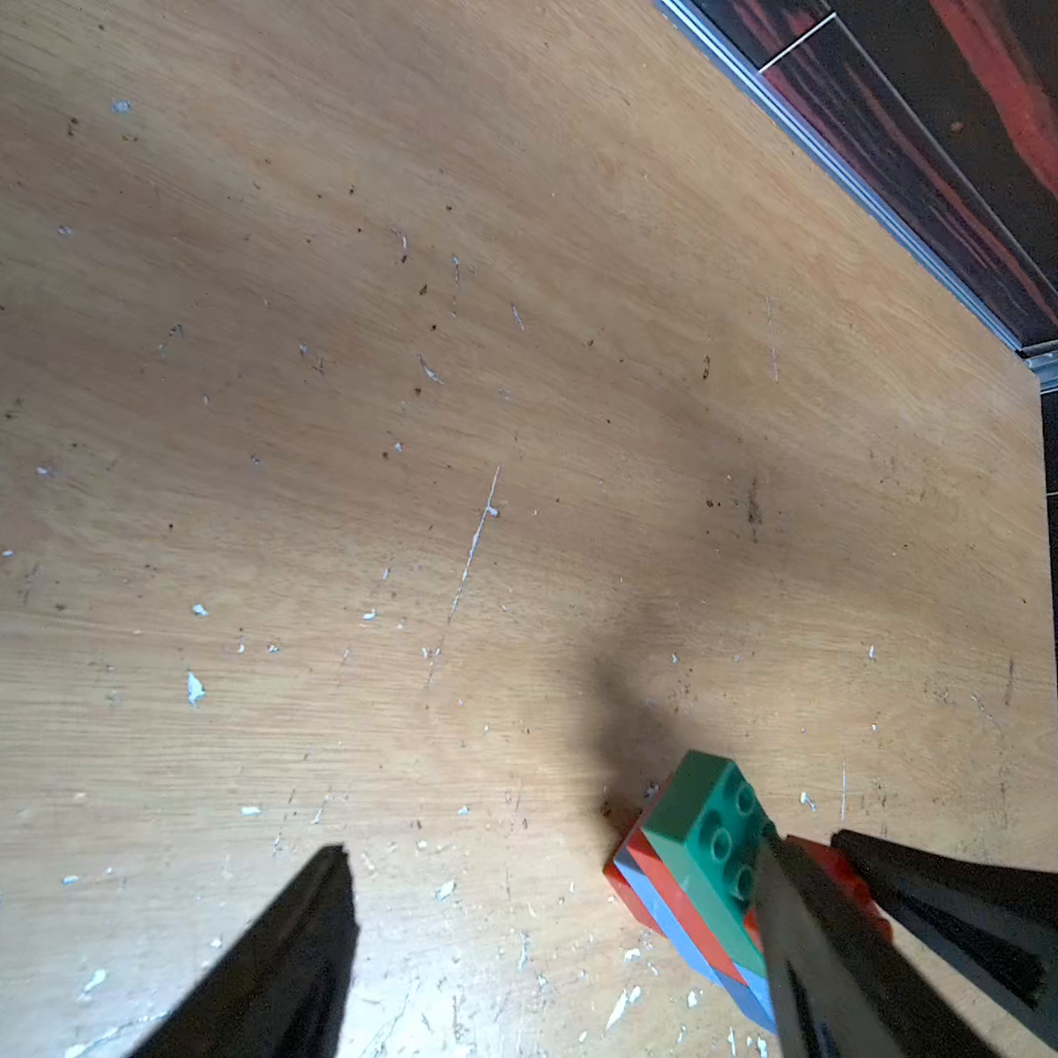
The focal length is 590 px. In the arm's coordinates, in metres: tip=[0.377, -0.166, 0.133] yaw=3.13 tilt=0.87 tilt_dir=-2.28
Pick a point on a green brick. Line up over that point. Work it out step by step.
Green brick: at (704, 838)
Where the gripper would land: (315, 755)
Gap right in the picture ≈ 0.092 m
Gap up in the picture ≈ -0.021 m
Picture right, in the arm's axes = (cos(yaw), sin(yaw)) = (cos(3.13), sin(3.13)) = (-1.000, 0.012)
Picture up, in the arm's axes = (-sin(yaw), cos(yaw)) = (-0.012, -1.000)
Move = gap right * picture right + gap up * picture up = 0.092 * (-1.000, 0.012) + (-0.021) * (-0.012, -1.000) = (-0.092, 0.022) m
Target = tip + move = (0.377, -0.166) + (-0.092, 0.022) = (0.285, -0.144) m
Length of the move = sqrt((-0.092)^2 + 0.022^2) = 0.095 m
Lined up before the move (within 0.02 m)? 0.095 >= 0.02, so no
